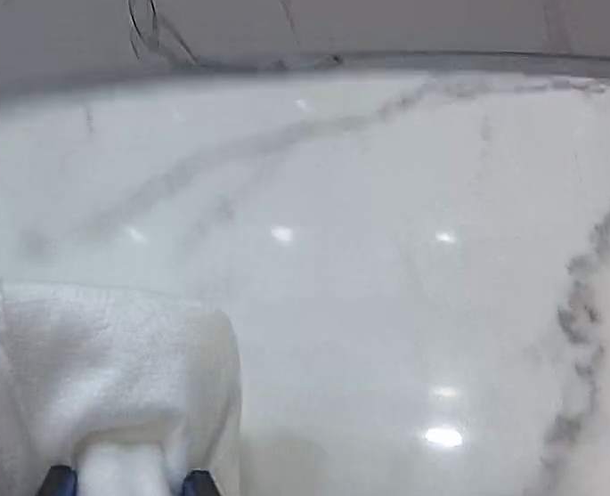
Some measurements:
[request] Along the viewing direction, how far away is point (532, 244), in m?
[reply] Roughly 0.270 m.
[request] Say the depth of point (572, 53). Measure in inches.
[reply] Roughly 49.6 in.
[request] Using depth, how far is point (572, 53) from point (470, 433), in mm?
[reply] Roughly 1261 mm.
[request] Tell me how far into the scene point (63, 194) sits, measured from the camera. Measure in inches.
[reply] Roughly 13.4 in.
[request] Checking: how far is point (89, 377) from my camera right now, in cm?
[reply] Roughly 12.3 cm.
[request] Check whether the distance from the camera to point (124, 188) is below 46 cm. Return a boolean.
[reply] True
